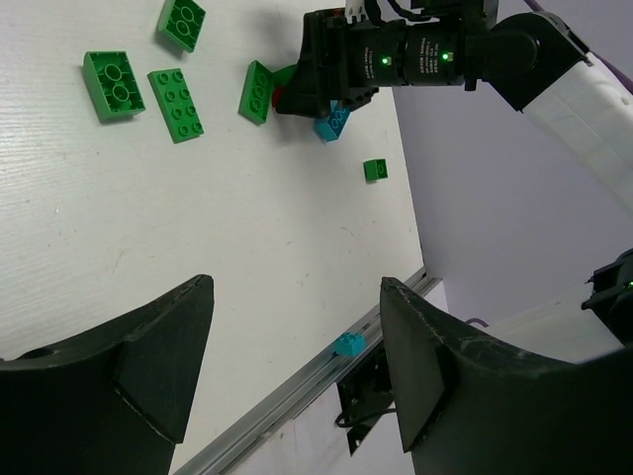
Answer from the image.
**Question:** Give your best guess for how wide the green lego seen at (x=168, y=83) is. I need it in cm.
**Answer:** 3.1 centimetres

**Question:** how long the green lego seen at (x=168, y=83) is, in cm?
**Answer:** 6.2 centimetres

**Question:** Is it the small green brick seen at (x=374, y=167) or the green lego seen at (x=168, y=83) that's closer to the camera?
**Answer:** The green lego

